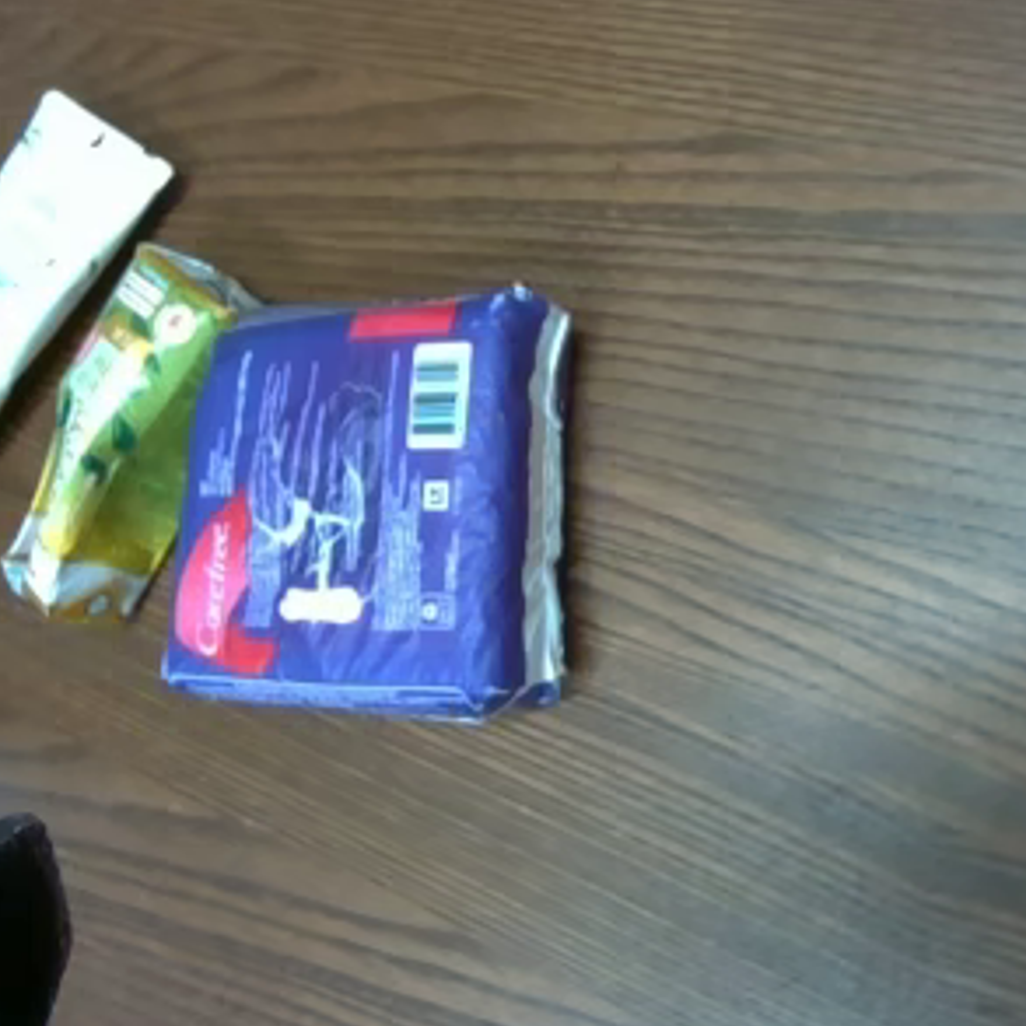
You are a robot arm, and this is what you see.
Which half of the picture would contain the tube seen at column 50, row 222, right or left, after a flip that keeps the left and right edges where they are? left
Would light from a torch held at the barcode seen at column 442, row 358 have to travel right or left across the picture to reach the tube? left
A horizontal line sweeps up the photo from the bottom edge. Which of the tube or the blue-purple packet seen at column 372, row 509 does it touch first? the blue-purple packet
